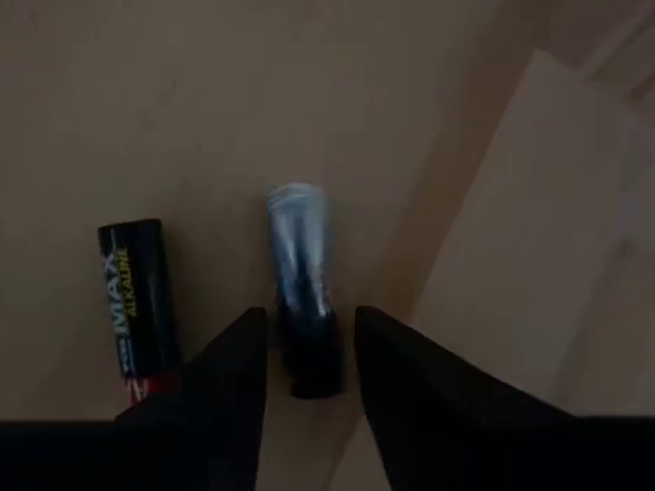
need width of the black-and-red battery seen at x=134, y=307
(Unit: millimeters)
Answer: 14 mm
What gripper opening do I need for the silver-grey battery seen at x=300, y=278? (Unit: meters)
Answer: 0.012 m
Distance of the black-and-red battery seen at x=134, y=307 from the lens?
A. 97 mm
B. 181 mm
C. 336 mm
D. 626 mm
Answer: A
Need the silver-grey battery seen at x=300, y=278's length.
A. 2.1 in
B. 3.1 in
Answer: A
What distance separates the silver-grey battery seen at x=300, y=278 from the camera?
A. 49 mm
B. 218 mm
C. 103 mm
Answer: C
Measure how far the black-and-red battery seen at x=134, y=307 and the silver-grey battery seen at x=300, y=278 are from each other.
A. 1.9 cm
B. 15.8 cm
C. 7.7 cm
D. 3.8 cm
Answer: D
